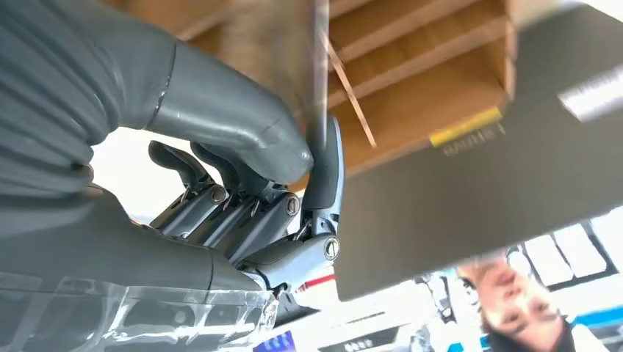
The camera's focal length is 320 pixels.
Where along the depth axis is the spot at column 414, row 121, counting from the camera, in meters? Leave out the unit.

0.232

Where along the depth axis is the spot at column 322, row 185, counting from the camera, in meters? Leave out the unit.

0.137

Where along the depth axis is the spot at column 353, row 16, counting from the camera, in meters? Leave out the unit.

0.182

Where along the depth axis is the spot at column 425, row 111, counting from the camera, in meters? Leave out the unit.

0.230

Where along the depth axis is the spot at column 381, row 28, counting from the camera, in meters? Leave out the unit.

0.176

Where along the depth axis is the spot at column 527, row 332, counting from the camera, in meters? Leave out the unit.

0.640

